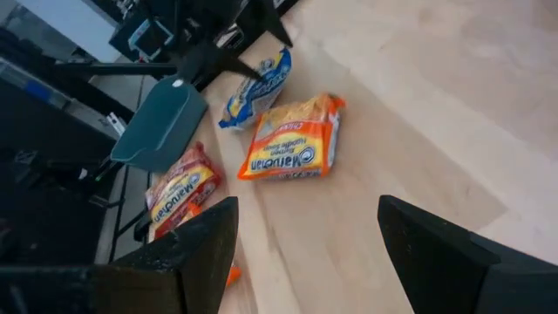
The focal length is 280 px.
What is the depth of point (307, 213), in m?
0.31
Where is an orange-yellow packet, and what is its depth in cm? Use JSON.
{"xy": [291, 153], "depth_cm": 32.3}
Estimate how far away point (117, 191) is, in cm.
301.4
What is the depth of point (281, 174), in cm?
34.0
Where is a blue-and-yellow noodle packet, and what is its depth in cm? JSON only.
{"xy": [255, 97], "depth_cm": 39.8}
